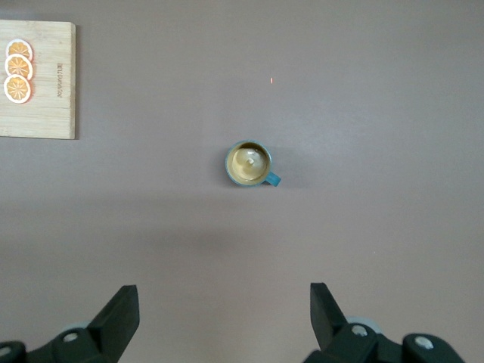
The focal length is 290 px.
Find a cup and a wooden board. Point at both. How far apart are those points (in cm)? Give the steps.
Cup: pixel (247, 159), depth ~ 59.5 cm
Wooden board: pixel (46, 116), depth ~ 60.9 cm
Gap in the image plane ~ 43.2 cm
Depth gap = 60.9 - 59.5 = 1.4 cm
Straight-line distance = sqrt(gap in the image plane**2 + depth gap**2) = sqrt(43.2**2 + 1.4**2) = 43.2 cm
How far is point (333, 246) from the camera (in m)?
0.61
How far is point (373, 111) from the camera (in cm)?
58.3
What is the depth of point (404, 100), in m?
0.58
